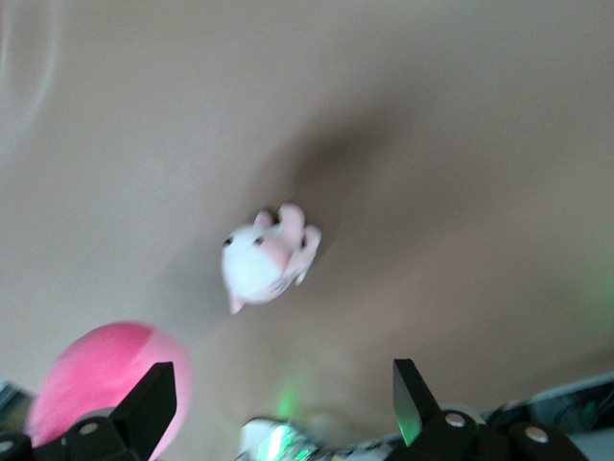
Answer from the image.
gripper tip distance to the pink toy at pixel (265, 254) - 35.6cm
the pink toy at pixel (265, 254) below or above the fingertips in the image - above
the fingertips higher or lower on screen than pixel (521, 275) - lower
